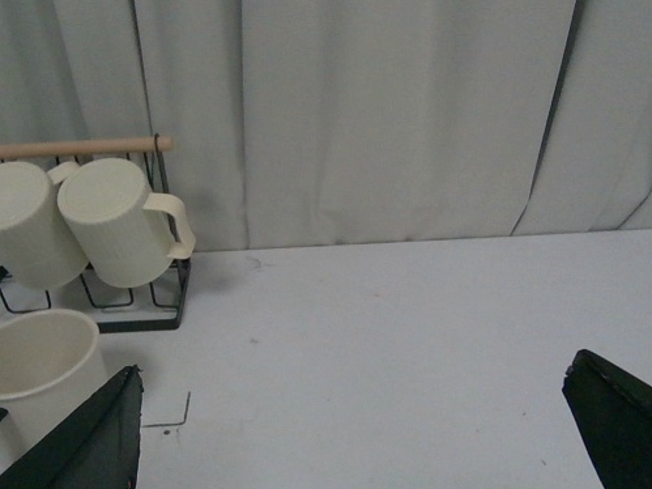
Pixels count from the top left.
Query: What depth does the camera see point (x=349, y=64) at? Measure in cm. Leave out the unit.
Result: 51.7
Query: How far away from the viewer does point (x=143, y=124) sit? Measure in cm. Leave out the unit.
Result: 52.4
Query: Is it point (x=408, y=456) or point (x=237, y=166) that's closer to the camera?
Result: point (x=408, y=456)
